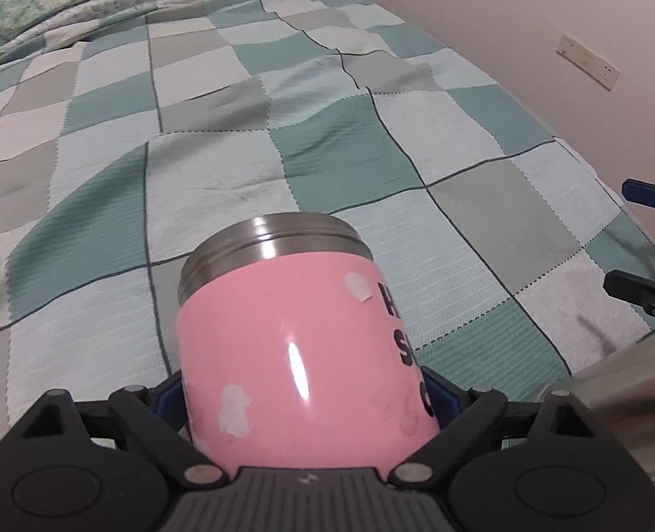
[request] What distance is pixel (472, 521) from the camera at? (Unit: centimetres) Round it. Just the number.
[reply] 4
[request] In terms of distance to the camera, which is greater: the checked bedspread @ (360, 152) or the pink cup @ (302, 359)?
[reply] checked bedspread
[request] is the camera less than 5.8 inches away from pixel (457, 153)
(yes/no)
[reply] No.
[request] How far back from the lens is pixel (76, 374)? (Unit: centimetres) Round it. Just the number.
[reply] 14
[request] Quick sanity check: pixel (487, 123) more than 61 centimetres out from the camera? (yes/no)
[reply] No.
